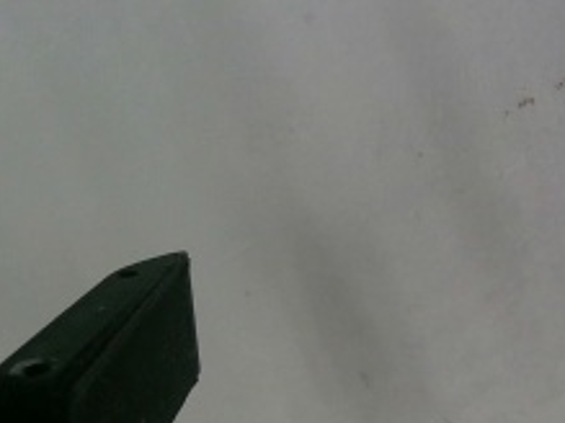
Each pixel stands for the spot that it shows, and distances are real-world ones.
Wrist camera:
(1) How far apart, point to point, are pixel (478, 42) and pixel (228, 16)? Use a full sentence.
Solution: Between pixel (478, 42) and pixel (228, 16), the distance is 6.2 cm.
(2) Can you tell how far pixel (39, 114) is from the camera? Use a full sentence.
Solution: The camera is separated from pixel (39, 114) by 15.1 cm.
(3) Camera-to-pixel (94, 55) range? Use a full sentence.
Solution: The distance from the camera to pixel (94, 55) comes out to 14.8 cm.
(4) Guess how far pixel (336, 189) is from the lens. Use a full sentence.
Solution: From where the picture was taken, pixel (336, 189) is about 14.5 cm away.
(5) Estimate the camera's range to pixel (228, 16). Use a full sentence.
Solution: Pixel (228, 16) appears at a camera distance of 14.3 cm.
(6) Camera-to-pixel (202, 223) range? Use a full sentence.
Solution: Pixel (202, 223) is at a depth of 15.0 cm.
